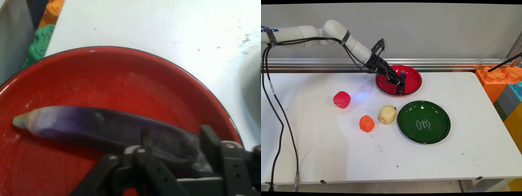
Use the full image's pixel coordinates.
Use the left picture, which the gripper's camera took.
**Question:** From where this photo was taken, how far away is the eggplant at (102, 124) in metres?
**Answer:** 0.224 m

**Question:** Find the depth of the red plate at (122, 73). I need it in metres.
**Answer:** 0.293 m

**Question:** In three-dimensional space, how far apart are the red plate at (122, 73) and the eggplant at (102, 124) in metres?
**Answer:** 0.088 m

